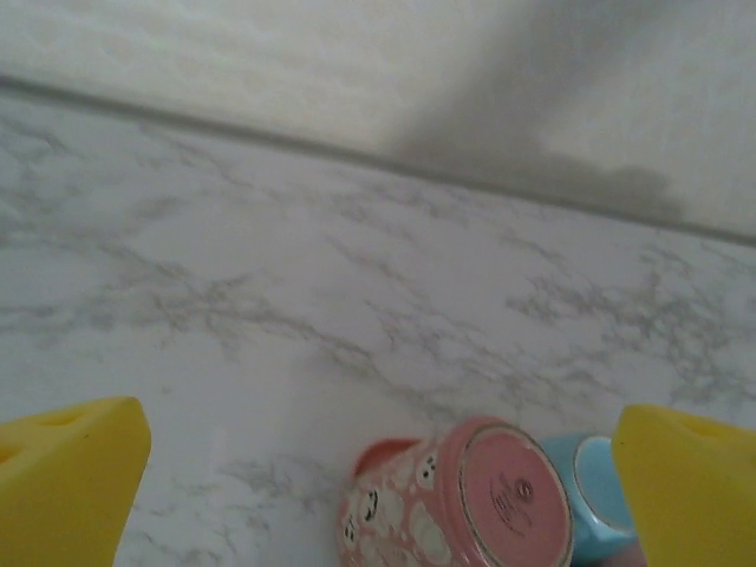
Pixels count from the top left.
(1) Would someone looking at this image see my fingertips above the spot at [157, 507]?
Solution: Yes.
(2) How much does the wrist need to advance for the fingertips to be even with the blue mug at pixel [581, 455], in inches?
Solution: The blue mug at pixel [581, 455] is 4.8 in ahead.
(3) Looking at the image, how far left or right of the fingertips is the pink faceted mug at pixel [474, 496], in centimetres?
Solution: Just about 4.4 cm right.
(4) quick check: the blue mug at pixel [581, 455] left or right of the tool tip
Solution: Right, judging by the image.
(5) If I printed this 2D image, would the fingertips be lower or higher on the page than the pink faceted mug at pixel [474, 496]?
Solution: In the 2D image, the fingertips appear higher than the pink faceted mug at pixel [474, 496].
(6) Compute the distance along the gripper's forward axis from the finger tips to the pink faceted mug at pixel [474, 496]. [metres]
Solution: About 0.071 m along the axis.
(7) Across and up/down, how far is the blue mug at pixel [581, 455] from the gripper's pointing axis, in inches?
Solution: The sideways and vertical offset from the gripper's axis to the blue mug at pixel [581, 455] is 4.7 in right and 6.1 in down.
